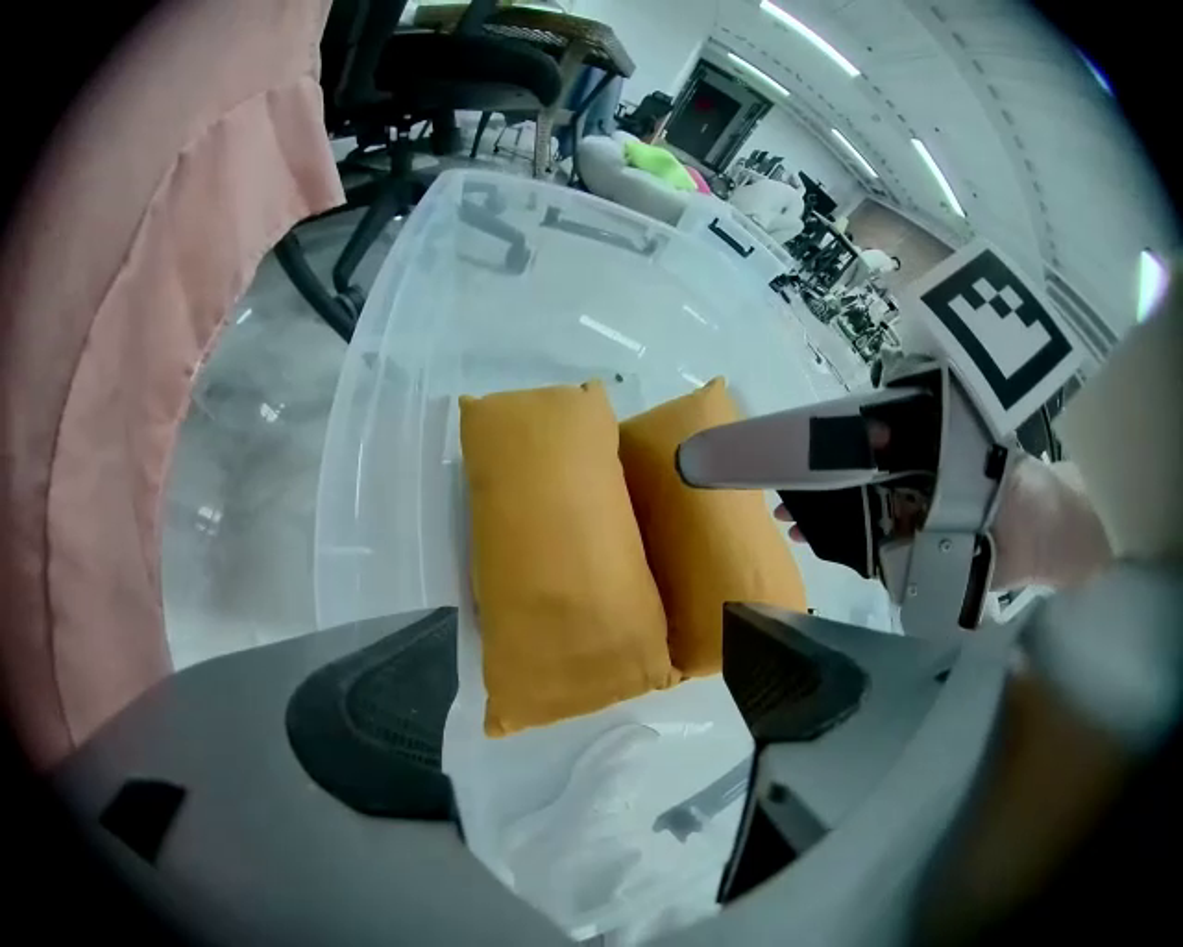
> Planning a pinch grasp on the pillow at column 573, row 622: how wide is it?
It's about 16.4 cm across.
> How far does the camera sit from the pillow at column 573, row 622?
22.0 cm.
